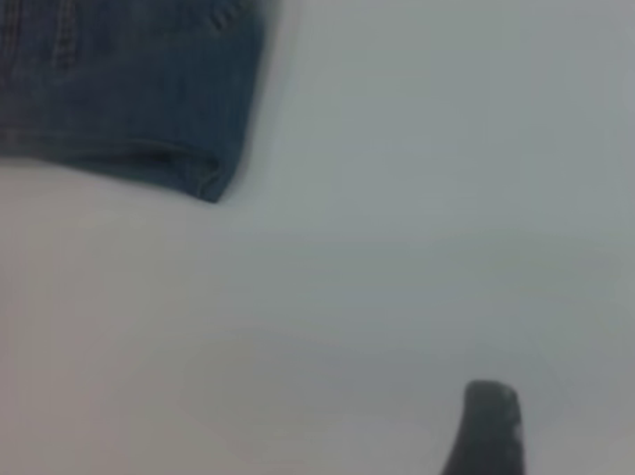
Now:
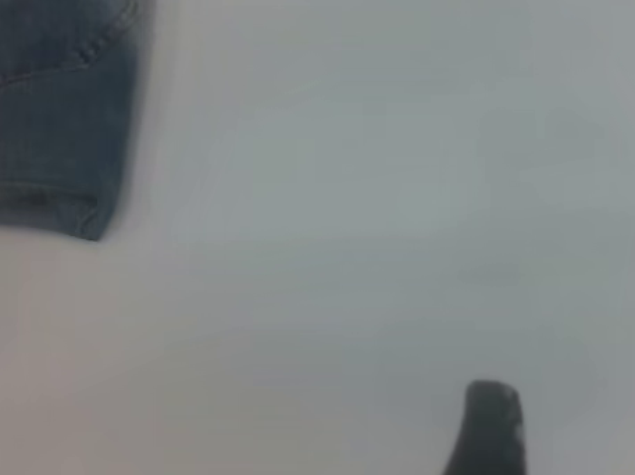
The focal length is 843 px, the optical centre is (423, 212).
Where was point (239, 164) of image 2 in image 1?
[355, 140]
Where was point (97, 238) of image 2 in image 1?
[216, 200]
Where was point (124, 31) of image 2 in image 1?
[255, 1]
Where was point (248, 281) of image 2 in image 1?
[355, 255]
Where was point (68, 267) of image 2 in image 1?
[187, 225]
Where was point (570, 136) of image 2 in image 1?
out of view
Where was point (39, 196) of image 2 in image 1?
[165, 154]
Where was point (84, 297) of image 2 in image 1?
[199, 255]
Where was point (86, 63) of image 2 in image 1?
[218, 30]
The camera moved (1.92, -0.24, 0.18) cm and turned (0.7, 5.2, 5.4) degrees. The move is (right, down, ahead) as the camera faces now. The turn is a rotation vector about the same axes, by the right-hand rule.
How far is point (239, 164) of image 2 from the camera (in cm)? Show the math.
Same point in image 1: (355, 140)
Lens distortion: small
Without the rotation = (355, 140) rotated by (-0.7, -5.2, -5.4) degrees = (271, 160)
Parallax in x = 271 - 239 = 32 px
Pixels from centre = 271 - 423 = -152 px
Depth = (focal length * move right - pixels from centre * move ahead) / parallax = (843 * 1.92 - (-152) * 0.18) / 32 = (1618.56 - (-27.36)) / 32 = 1645.92 / 32 = 51.4 cm
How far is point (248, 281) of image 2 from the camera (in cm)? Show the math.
Same point in image 1: (355, 255)
Lens distortion: small
Without the rotation = (355, 255) rotated by (-0.7, -5.2, -5.4) degrees = (282, 276)
Parallax in x = 282 - 248 = 34 px
Pixels from centre = 282 - 423 = -141 px
Depth = (focal length * move right - pixels from centre * move ahead) / parallax = (843 * 1.92 - (-141) * 0.18) / 34 = (1618.56 - (-25.38)) / 34 = 1643.94 / 34 = 48.4 cm
